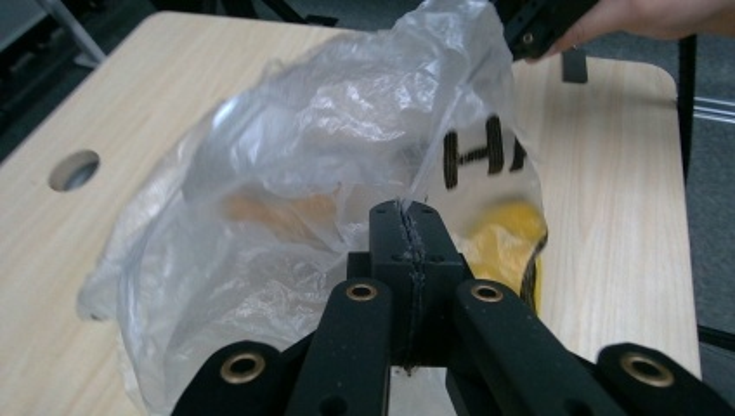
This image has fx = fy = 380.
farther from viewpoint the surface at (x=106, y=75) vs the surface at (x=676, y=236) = the surface at (x=106, y=75)
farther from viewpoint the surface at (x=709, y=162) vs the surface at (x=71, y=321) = the surface at (x=709, y=162)
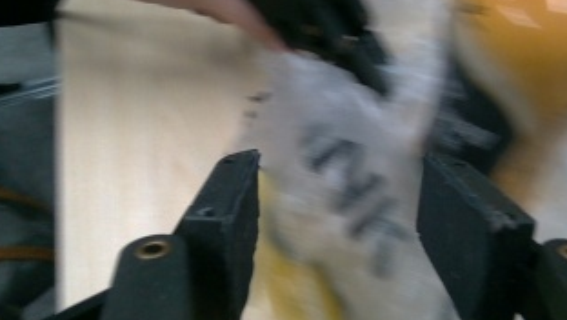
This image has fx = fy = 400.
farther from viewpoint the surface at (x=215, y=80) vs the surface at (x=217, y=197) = the surface at (x=215, y=80)
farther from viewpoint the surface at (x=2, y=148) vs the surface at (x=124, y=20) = the surface at (x=2, y=148)
